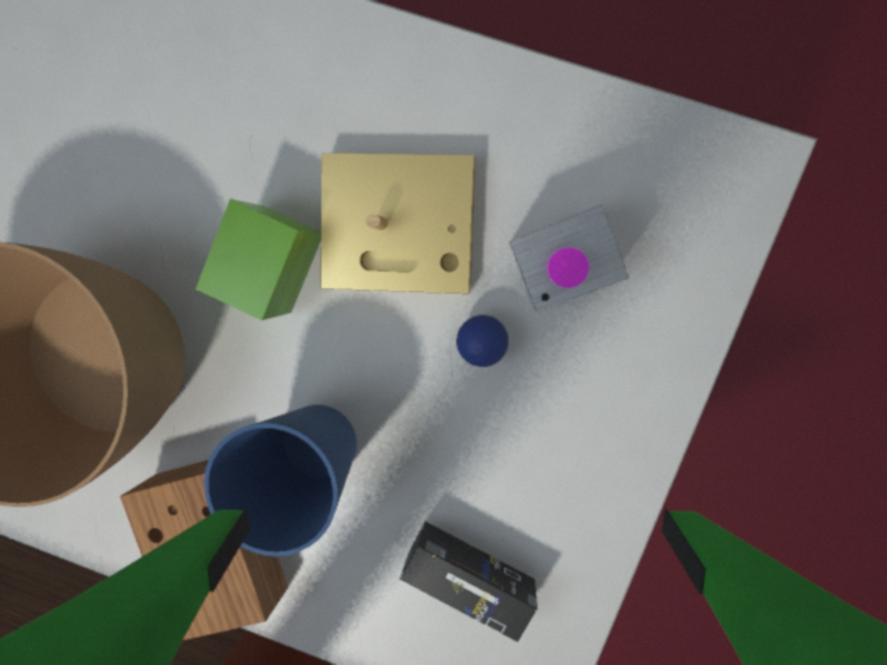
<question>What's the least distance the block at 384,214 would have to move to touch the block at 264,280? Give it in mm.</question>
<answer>5</answer>
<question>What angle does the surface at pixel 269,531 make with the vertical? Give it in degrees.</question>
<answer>8</answer>
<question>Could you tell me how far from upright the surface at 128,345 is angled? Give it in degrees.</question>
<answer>2</answer>
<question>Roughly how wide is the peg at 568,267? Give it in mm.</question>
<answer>26</answer>
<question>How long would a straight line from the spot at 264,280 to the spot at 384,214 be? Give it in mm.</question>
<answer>100</answer>
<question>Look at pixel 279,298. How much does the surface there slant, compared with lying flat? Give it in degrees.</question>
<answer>90</answer>
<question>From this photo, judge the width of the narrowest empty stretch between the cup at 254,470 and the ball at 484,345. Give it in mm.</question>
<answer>107</answer>
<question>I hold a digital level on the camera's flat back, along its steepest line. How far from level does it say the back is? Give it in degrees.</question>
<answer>10</answer>
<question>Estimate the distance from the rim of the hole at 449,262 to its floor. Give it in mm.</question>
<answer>19</answer>
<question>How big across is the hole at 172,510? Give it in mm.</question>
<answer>9</answer>
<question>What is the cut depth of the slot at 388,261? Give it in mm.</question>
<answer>11</answer>
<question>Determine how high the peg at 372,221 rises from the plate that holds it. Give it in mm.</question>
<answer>28</answer>
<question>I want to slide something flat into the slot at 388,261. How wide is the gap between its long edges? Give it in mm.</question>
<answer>15</answer>
